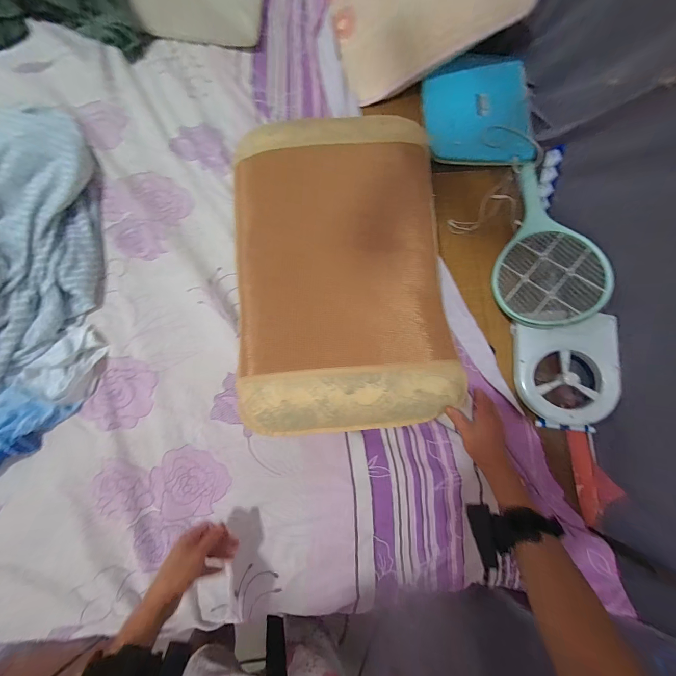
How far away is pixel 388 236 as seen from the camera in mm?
564

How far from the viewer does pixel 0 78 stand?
2.051ft

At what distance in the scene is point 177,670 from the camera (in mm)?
324

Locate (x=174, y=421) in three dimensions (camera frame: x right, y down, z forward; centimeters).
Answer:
(-31.4, 16.1, 54.8)

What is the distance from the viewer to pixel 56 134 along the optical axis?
1.859 ft

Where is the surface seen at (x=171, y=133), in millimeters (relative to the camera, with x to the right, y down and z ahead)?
(-370, -454, 636)

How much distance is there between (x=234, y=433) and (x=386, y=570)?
380 millimetres

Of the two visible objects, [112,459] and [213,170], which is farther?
[213,170]

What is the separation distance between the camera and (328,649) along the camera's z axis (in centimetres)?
52.4

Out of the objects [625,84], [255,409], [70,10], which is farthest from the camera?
[70,10]

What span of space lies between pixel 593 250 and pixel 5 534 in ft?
3.97

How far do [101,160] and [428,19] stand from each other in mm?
775

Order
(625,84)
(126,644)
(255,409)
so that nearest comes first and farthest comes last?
1. (126,644)
2. (255,409)
3. (625,84)

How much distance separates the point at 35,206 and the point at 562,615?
960mm

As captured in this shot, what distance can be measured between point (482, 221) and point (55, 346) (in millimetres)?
935

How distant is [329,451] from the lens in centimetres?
56.7

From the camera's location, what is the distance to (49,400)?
508 millimetres

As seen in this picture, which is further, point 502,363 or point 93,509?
point 502,363

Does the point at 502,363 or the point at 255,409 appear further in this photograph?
the point at 502,363

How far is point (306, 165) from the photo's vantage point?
51.7cm

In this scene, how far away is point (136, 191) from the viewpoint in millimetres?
599

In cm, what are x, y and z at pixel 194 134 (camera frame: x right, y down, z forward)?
(-32.4, -45.8, 64.5)

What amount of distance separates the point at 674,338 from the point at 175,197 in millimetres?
1188
